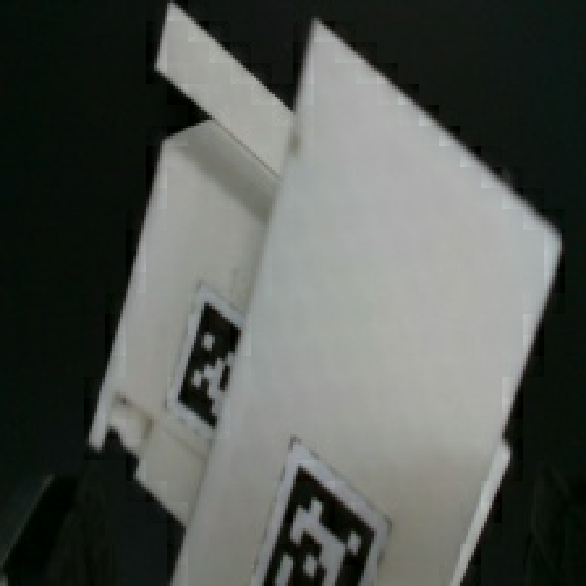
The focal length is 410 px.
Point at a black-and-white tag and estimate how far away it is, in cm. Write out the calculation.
Position in the image: (320, 532)
Edge pixels: (272, 511), (385, 544)
Size in the image = sqrt((385 - 272)^2 + (544 - 511)^2) = 118 px
True size ≈ 2.7 cm
Distance = focal length * true size / size in the image = 410 * 2.7 / 118 = 9.4 cm
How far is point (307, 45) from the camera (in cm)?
24.2
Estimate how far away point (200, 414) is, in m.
0.125
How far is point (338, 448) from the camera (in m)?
0.093
